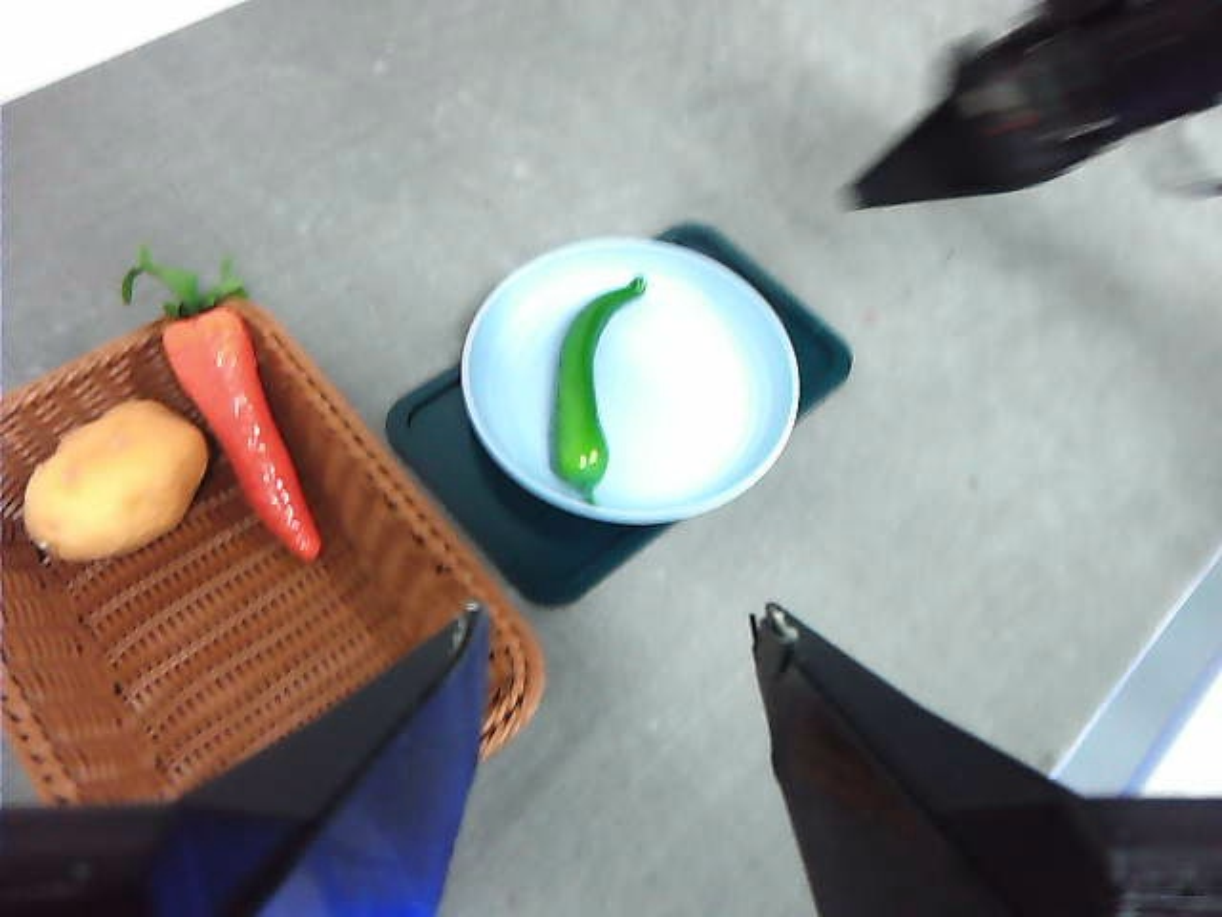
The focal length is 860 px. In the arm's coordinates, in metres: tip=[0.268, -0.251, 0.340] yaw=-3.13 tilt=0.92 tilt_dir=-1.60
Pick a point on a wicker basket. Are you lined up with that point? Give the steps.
Wicker basket: pixel (163, 660)
Spot straight below the gripper: (589, 883)
Error right in the image ≈ -0.212 m
Error up in the image ≈ 0.097 m
Image right, in the arm's axes = (cos(yaw), sin(yaw)) = (cos(-3.13), sin(-3.13)) = (-1.000, -0.012)
Image up, in the arm's axes = (-sin(yaw), cos(yaw)) = (0.012, -1.000)
Move = error right · image right + error up · image up = -0.212 · (-1.000, -0.012) + 0.097 · (0.012, -1.000) = (0.213, -0.094) m
Target = tip + move = (0.268, -0.251) + (0.213, -0.094) = (0.481, -0.345) m
Length of the move = √(0.213² + (-0.094)²) = 0.233 m
Lined up (within 0.02 m)? 0.233 ≥ 0.02, so no
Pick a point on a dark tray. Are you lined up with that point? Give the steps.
Dark tray: pixel (554, 553)
Spot straight below the gripper: (589, 883)
Error right in the image ≈ -0.023 m
Error up in the image ≈ 0.165 m
Image right, in the arm's axes = (cos(yaw), sin(yaw)) = (cos(-3.13), sin(-3.13)) = (-1.000, -0.012)
Image up, in the arm's axes = (-sin(yaw), cos(yaw)) = (0.012, -1.000)
Move = error right · image right + error up · image up = -0.023 · (-1.000, -0.012) + 0.165 · (0.012, -1.000) = (0.025, -0.165) m
Target = tip + move = (0.268, -0.251) + (0.025, -0.165) = (0.293, -0.416) m
Length of the move = √(0.025² + (-0.165)²) = 0.167 m
Lined up (within 0.02 m)? 0.167 ≥ 0.02, so no
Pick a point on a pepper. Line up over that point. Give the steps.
Pepper: pixel (579, 444)
Spot straight below the gripper: (589, 883)
Error right in the image ≈ -0.010 m
Error up in the image ≈ 0.222 m
Image right, in the arm's axes = (cos(yaw), sin(yaw)) = (cos(-3.13), sin(-3.13)) = (-1.000, -0.012)
Image up, in the arm's axes = (-sin(yaw), cos(yaw)) = (0.012, -1.000)
Move = error right · image right + error up · image up = -0.010 · (-1.000, -0.012) + 0.222 · (0.012, -1.000) = (0.013, -0.222) m
Target = tip + move = (0.268, -0.251) + (0.013, -0.222) = (0.281, -0.473) m
Length of the move = √(0.013² + (-0.222)²) = 0.222 m
Already lined up (within 0.02 m)? 0.222 ≥ 0.02, so no
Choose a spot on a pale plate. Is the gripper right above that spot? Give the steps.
Pale plate: pixel (694, 363)
Spot straight below the gripper: (589, 883)
Error right in the image ≈ 0.061 m
Error up in the image ≈ 0.298 m
Image right, in the arm's axes = (cos(yaw), sin(yaw)) = (cos(-3.13), sin(-3.13)) = (-1.000, -0.012)
Image up, in the arm's axes = (-sin(yaw), cos(yaw)) = (0.012, -1.000)
Move = error right · image right + error up · image up = 0.061 · (-1.000, -0.012) + 0.298 · (0.012, -1.000) = (-0.057, -0.299) m
Target = tip + move = (0.268, -0.251) + (-0.057, -0.299) = (0.211, -0.550) m
Length of the move = √((-0.057)² + (-0.299)²) = 0.304 m
Lined up (within 0.02 m)? 0.304 ≥ 0.02, so no
